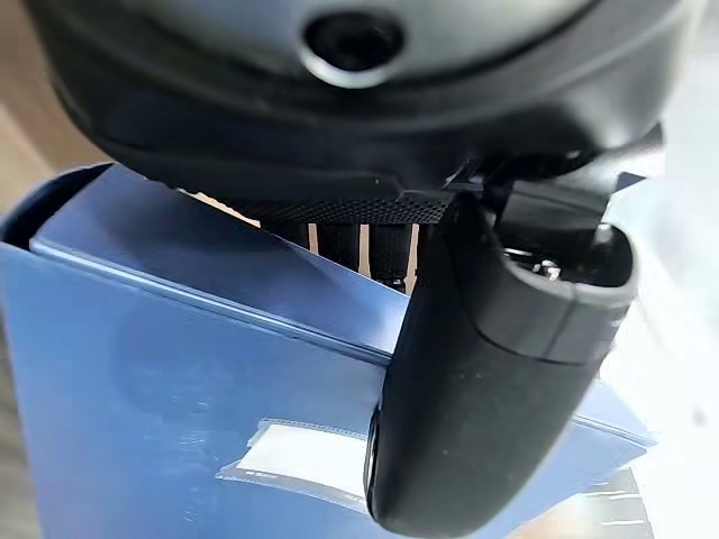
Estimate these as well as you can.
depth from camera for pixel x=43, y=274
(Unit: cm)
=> 7.8cm, roughly.
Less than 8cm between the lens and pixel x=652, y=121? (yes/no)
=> yes
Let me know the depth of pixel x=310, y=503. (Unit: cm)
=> Somewhere near 14.9cm.
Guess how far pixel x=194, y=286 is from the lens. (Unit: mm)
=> 84mm, roughly.
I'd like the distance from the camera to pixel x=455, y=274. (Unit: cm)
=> The camera is 6.0cm from pixel x=455, y=274.
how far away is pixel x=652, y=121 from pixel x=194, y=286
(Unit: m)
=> The distance is about 0.096m.
